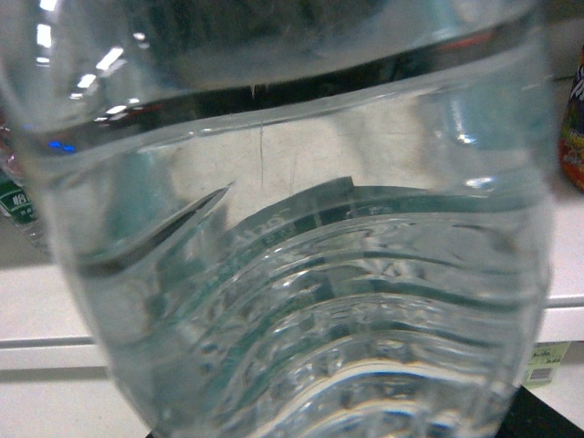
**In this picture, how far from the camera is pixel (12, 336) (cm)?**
38.9cm

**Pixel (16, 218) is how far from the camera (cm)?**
40.5cm

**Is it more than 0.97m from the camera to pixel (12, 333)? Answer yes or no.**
No

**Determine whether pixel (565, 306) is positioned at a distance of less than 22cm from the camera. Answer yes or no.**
No

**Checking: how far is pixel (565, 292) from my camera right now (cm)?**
27.9cm

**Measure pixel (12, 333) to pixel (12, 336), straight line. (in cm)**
0.4cm

